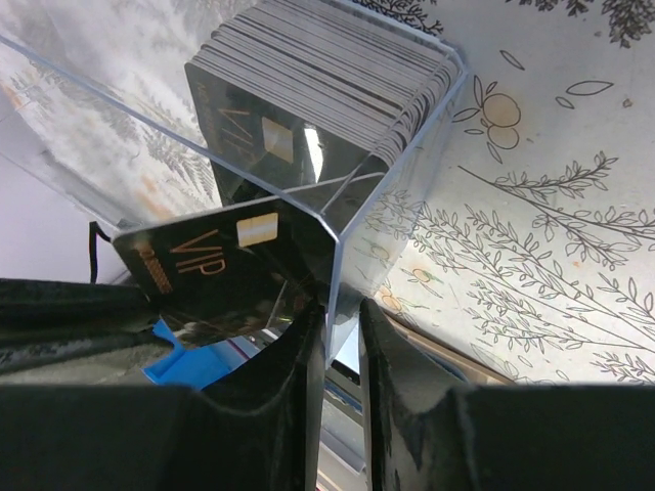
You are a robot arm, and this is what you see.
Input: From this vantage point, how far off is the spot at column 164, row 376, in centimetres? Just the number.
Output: 81.1
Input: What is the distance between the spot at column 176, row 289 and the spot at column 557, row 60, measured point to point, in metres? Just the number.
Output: 0.104
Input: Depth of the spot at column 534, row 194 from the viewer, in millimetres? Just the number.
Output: 123
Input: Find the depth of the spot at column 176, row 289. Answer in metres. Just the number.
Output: 0.113
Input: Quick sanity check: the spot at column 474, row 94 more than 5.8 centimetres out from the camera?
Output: Yes.
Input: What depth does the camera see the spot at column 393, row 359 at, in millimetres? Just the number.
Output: 90
